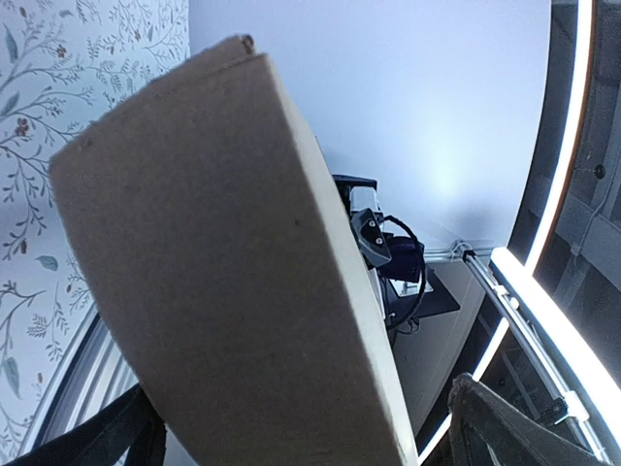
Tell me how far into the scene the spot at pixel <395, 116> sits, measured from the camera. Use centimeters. Depth: 75.1cm.
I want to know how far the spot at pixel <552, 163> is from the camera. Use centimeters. Its depth is about 204.6cm.
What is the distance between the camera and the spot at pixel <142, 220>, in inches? Roughly 2.4in.
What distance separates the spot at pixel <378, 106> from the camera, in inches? 29.0in, roughly.
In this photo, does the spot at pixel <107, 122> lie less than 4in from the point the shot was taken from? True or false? True
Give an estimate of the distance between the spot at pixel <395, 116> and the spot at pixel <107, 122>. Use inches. I'd say 30.6in.
